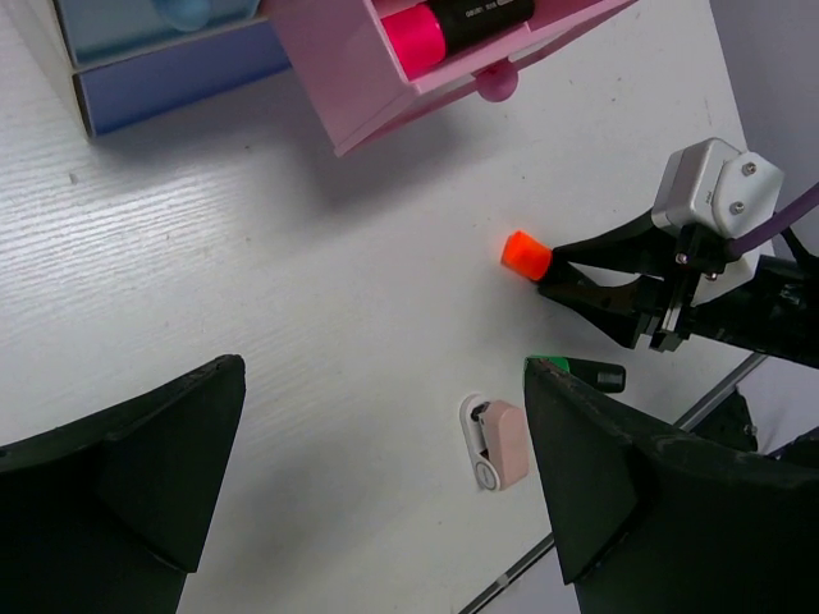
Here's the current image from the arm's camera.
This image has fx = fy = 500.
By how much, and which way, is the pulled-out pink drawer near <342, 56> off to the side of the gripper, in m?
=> Left by 0.017 m
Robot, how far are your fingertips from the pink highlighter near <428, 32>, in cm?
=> Approximately 16.6 cm
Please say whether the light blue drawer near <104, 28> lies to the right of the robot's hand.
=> No
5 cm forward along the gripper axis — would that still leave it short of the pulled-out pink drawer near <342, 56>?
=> Yes
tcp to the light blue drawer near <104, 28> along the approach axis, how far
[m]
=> Approximately 0.100 m
